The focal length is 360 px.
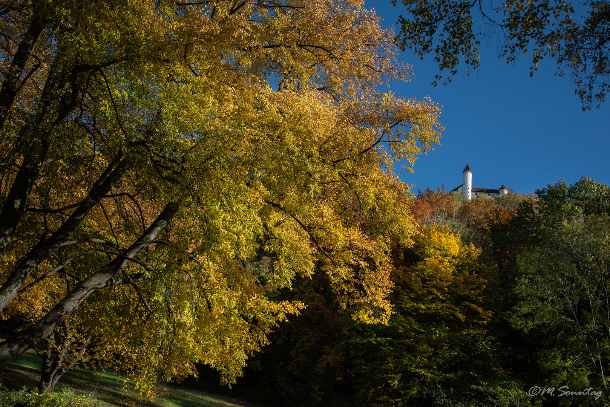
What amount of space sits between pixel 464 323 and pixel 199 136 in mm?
19335

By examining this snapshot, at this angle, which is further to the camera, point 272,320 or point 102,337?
point 102,337

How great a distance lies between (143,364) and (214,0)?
801 cm

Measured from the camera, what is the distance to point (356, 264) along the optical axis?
1016 centimetres

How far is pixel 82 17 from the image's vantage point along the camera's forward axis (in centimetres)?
488

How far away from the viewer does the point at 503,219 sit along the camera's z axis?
35.5 m

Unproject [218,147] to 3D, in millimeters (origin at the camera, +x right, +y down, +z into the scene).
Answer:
(-1322, -846, 5492)

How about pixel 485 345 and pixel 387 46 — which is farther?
pixel 485 345

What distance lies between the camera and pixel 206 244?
5.56 m

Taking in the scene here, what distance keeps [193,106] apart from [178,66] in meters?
0.61

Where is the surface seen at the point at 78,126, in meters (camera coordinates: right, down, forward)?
(-4.07, -1.39, 6.48)

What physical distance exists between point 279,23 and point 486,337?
1742cm

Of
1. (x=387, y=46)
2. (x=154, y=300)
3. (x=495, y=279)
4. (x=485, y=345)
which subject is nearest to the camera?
(x=154, y=300)

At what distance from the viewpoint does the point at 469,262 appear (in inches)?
905

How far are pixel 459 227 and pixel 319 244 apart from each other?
25.7m

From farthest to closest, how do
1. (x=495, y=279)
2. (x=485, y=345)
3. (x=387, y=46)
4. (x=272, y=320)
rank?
(x=495, y=279)
(x=485, y=345)
(x=387, y=46)
(x=272, y=320)

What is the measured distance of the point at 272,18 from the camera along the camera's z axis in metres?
8.58

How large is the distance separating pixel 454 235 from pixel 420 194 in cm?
1809

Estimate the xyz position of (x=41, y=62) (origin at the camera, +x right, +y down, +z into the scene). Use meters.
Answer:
(-4.74, -2.53, 6.49)

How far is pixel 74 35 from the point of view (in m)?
5.38

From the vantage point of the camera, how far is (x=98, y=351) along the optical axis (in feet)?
42.6

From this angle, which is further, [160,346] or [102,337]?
[102,337]

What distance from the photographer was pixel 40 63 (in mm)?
6312
